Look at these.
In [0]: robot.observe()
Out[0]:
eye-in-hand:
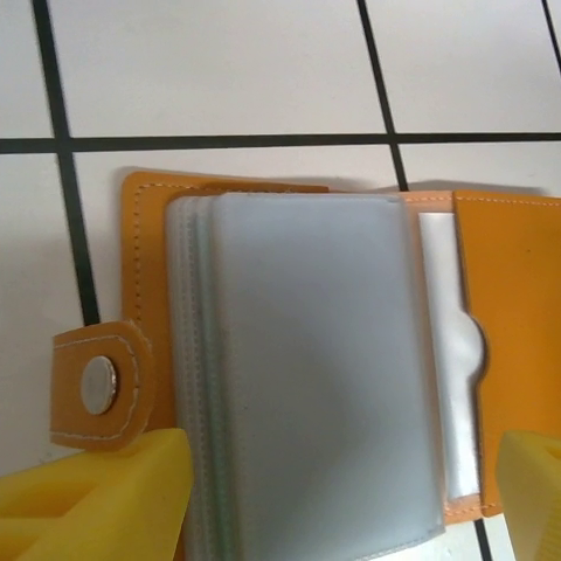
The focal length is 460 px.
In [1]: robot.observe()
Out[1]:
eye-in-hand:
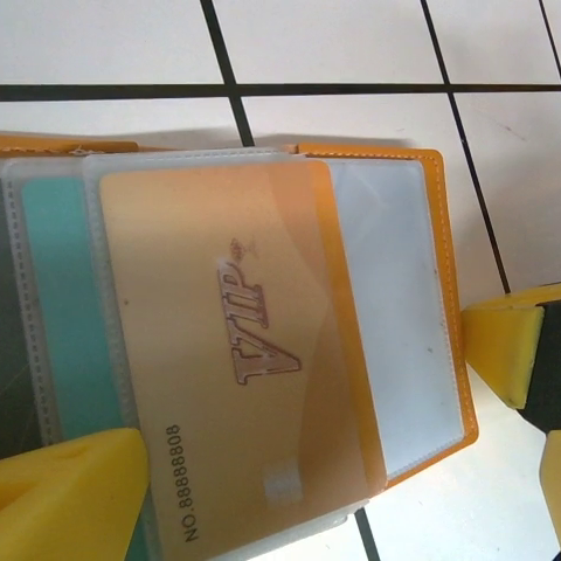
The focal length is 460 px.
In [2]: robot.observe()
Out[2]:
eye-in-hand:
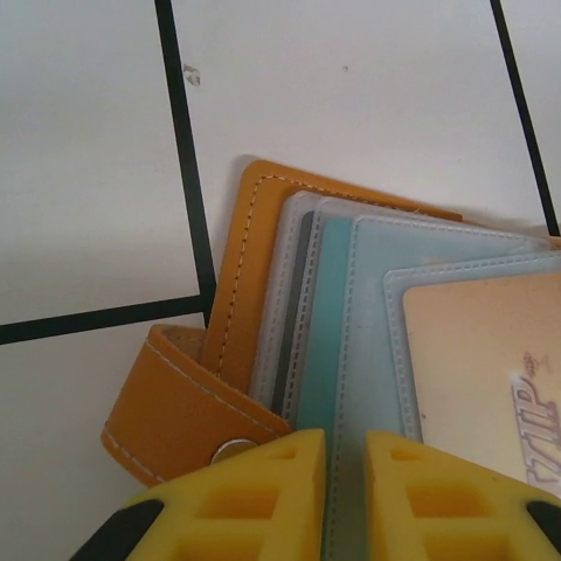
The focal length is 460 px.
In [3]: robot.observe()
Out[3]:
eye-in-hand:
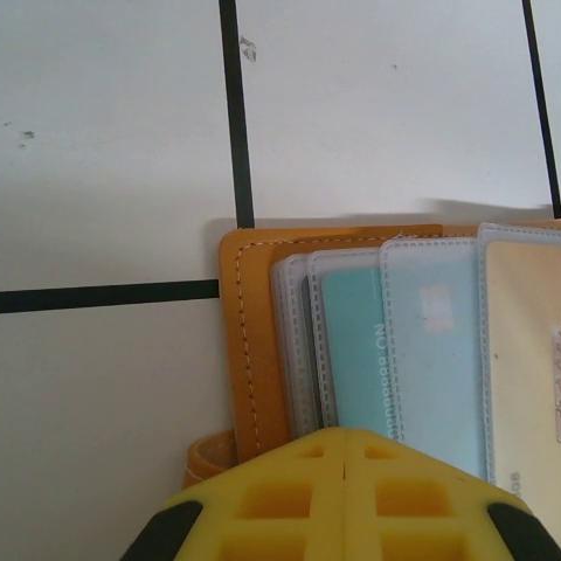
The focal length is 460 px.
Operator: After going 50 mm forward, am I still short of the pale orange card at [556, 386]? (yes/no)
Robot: no
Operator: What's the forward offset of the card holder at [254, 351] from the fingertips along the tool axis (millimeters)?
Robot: 10
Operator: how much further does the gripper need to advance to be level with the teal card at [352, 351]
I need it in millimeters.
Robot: 11
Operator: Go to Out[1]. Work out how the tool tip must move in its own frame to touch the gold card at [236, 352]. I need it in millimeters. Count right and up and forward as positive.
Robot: (-24, 13, 16)
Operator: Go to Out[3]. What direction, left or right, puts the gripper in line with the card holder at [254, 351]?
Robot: left
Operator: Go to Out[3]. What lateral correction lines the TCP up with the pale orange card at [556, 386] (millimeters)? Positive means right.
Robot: 55
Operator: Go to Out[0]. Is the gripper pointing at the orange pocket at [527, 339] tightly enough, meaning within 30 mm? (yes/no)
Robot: no
